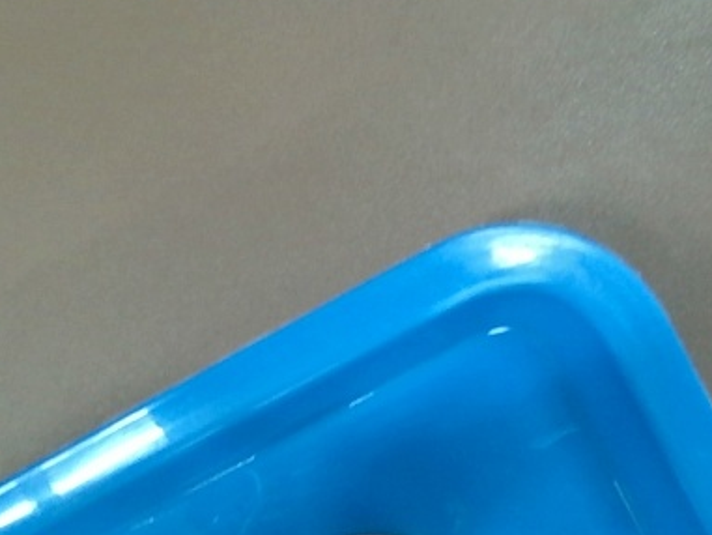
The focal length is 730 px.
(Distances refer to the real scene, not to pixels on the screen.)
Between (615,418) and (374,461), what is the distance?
0.062 metres

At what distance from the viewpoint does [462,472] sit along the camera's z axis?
0.602 ft

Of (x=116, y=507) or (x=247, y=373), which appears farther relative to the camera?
(x=116, y=507)

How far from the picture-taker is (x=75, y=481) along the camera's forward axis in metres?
0.162

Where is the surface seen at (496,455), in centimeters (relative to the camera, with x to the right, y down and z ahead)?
(3.6, 4.9, 18.3)

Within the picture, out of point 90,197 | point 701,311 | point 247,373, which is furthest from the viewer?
point 90,197

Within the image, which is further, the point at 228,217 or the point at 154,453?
the point at 228,217

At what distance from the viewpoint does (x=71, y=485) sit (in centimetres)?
16.2

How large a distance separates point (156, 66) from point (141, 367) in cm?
8.0

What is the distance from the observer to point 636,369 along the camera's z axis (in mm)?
152

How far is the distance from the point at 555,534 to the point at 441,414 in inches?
1.72

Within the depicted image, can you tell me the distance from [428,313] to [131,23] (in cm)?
11.4

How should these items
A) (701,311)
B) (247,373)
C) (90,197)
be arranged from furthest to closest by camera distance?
(90,197) → (701,311) → (247,373)

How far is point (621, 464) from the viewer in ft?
0.573

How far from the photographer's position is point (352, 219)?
0.633 feet

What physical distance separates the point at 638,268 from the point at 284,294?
9.3 cm

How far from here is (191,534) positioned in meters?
0.191

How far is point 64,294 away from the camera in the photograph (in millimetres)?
201

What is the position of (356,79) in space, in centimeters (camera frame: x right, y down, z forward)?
(0.0, -4.9, 19.4)

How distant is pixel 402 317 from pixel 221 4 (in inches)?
3.95

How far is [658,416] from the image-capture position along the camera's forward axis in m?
0.151

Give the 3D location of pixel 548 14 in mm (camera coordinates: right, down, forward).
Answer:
(50, -65, 189)

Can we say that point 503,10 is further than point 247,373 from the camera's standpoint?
Yes
